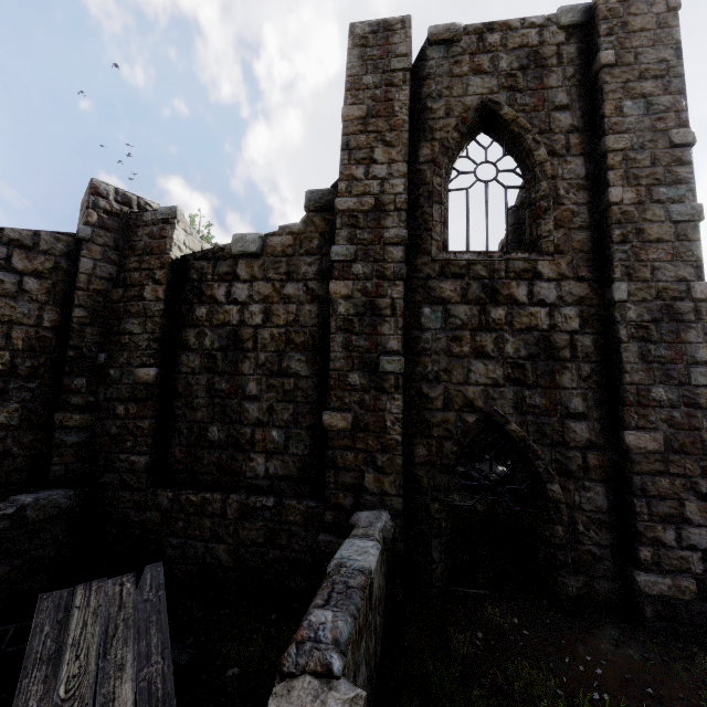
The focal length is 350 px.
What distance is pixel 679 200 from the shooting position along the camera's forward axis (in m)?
5.77

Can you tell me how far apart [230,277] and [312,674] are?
256 inches

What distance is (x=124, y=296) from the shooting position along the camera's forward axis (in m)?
7.22

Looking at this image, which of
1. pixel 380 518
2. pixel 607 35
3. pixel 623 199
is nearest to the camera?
pixel 380 518

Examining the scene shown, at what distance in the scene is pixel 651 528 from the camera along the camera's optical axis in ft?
16.8

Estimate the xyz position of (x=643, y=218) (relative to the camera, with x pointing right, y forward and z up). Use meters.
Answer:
(4.76, 5.81, 2.22)

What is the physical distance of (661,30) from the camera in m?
6.25

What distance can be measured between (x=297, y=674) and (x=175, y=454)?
5.53m

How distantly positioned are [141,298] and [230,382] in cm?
253

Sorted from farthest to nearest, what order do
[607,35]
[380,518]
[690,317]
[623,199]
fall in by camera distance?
1. [607,35]
2. [623,199]
3. [690,317]
4. [380,518]

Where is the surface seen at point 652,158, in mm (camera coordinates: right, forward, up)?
(5022, 5941, 3277)

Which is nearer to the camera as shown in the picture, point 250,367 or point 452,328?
point 452,328

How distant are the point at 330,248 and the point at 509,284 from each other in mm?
3389

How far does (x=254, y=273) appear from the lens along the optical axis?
280 inches

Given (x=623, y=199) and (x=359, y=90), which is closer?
(x=623, y=199)

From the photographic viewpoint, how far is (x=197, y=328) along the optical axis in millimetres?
7148

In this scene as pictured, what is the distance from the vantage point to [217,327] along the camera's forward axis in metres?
7.07

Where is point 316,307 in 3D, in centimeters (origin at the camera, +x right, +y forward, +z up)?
(-71, 676, 88)

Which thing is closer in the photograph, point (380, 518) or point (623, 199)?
point (380, 518)

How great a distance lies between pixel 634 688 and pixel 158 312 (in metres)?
9.02

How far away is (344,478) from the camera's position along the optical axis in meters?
5.91

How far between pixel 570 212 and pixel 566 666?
6.87 metres

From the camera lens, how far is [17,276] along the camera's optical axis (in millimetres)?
6492
